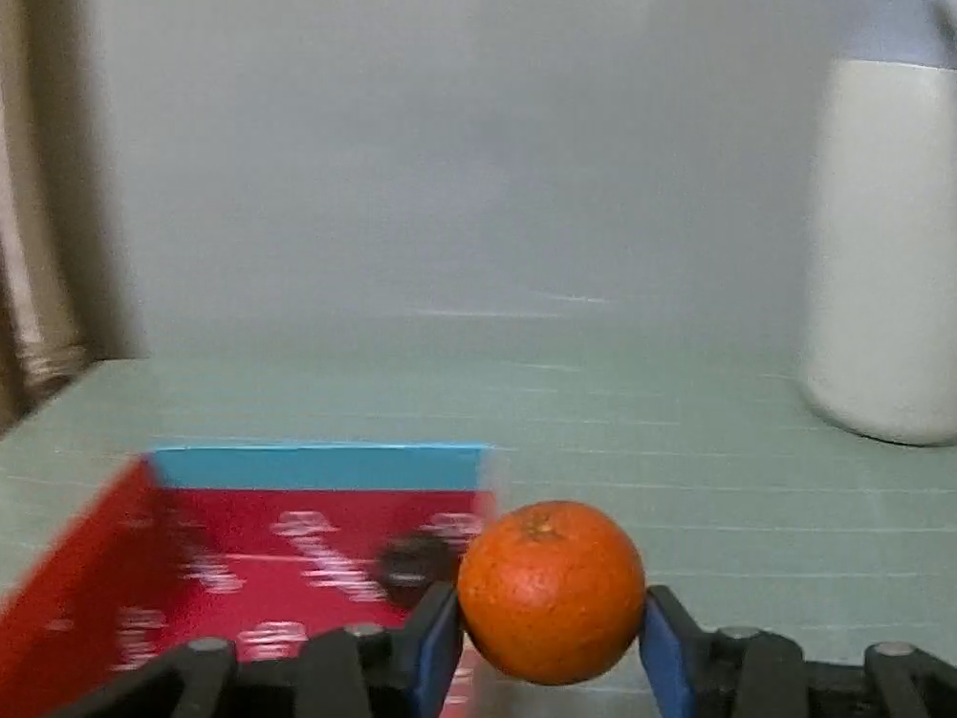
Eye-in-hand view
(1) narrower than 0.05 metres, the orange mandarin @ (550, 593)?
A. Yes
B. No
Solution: A. Yes
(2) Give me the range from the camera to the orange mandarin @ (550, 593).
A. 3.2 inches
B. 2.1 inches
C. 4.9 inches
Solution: C. 4.9 inches
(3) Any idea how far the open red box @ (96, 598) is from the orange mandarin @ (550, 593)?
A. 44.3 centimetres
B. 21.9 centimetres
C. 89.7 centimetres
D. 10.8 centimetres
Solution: B. 21.9 centimetres
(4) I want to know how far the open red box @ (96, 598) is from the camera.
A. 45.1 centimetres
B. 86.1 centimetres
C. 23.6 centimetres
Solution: C. 23.6 centimetres
